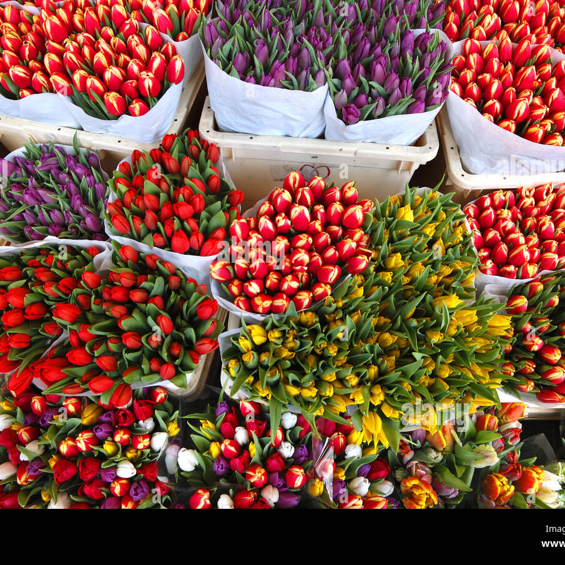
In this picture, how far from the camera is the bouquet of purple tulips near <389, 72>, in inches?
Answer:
30.2in
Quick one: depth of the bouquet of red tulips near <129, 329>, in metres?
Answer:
0.673m
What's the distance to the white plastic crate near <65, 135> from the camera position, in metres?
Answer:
0.860m
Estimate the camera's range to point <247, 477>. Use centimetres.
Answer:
65.9cm
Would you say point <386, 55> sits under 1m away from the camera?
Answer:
yes
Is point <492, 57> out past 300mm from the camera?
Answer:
yes
